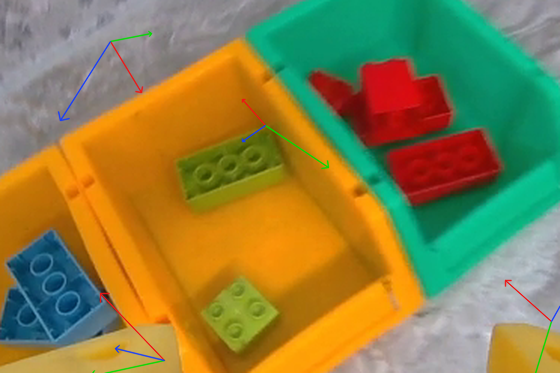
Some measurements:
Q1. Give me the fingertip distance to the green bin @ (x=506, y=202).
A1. 10.0 in away.

